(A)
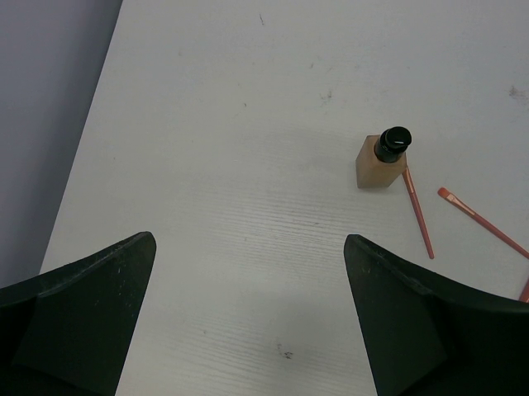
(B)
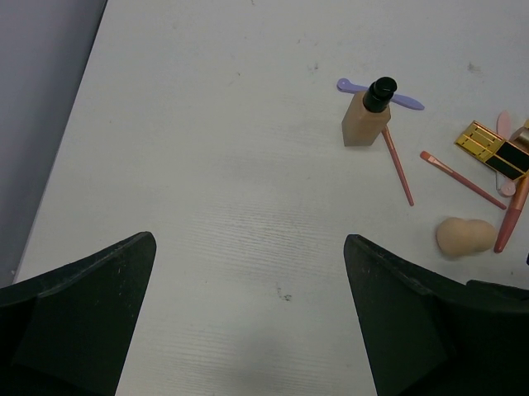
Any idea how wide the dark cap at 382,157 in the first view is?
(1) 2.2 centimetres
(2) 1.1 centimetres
(1)
